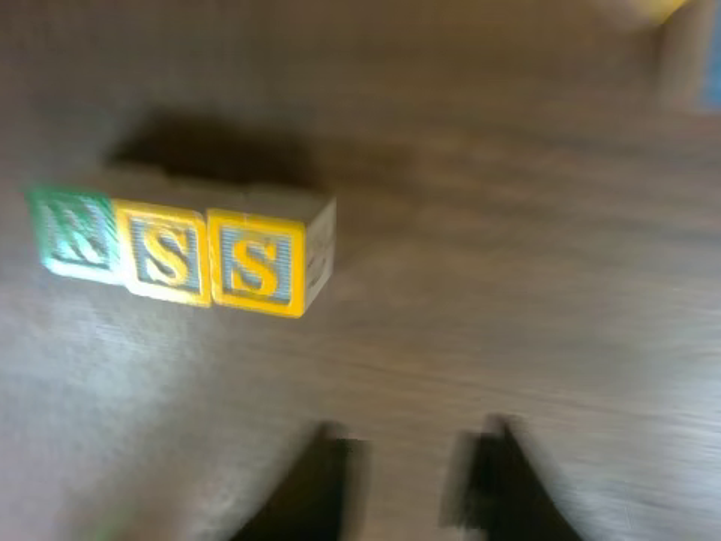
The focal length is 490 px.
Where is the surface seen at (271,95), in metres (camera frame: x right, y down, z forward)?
(-0.027, -0.054, 0.151)

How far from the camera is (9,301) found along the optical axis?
21.6 centimetres

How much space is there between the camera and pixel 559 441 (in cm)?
18.1

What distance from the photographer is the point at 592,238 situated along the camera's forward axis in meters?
0.146

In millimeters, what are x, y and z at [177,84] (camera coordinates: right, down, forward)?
(-58, -59, 156)

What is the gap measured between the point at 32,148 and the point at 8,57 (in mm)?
30

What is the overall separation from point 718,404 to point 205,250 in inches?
6.89

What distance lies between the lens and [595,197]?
0.141 m

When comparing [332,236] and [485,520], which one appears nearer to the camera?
[485,520]

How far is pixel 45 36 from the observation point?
16.0 cm

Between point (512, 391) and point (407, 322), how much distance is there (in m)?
0.047

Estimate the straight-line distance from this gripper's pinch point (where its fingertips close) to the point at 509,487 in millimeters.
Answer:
33

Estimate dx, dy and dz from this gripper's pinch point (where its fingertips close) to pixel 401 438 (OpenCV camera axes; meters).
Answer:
(0.013, 0.034, 0.103)

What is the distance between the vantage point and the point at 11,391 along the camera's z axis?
0.795 ft

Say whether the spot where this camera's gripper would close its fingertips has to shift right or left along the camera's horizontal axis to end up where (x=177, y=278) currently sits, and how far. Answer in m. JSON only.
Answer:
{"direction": "left", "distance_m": 0.059}

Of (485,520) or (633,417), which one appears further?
(633,417)

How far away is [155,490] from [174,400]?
66 mm

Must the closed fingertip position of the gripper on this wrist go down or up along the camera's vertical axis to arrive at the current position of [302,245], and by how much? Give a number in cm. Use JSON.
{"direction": "up", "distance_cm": 4.1}

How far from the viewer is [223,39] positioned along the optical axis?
14.7 centimetres

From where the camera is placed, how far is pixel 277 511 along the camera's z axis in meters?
0.061

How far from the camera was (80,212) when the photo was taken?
0.148 m

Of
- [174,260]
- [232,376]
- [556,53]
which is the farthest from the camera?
[232,376]

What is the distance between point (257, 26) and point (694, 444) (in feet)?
0.661

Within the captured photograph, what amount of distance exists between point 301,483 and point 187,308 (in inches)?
5.54

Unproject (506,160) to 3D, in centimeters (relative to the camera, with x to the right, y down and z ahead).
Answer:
(4.3, -3.3, 14.2)

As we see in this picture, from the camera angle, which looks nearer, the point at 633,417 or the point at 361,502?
the point at 633,417

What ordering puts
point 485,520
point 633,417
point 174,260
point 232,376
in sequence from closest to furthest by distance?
point 485,520 → point 174,260 → point 633,417 → point 232,376
